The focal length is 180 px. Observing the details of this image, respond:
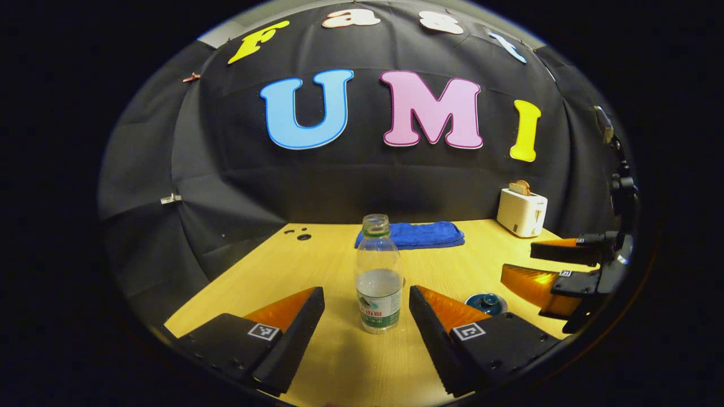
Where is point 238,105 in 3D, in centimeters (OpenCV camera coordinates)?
(-47.5, -44.2, 47.3)

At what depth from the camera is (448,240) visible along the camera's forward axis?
48.8 centimetres

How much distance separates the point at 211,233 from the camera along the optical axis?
1.772ft

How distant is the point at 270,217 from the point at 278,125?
40.3cm

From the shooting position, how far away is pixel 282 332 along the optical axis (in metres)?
0.07

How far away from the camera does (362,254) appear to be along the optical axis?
0.20 meters

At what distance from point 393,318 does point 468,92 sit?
747 mm

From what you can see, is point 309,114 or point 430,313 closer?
point 430,313

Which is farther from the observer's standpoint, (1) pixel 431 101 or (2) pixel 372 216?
(1) pixel 431 101

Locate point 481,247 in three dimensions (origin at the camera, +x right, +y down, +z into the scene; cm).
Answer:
(36.5, 14.1, 45.4)

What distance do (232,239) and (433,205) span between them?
0.81 meters

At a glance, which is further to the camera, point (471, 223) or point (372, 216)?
point (471, 223)

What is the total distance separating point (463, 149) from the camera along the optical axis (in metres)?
0.53

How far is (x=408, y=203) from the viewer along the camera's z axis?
618 millimetres

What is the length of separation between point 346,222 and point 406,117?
1.523 ft

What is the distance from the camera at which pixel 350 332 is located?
238 mm

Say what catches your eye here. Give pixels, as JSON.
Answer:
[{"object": "pale wooden table", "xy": [339, 362]}, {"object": "water bottle", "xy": [379, 277]}]

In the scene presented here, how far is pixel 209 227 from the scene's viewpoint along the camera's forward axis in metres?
0.54
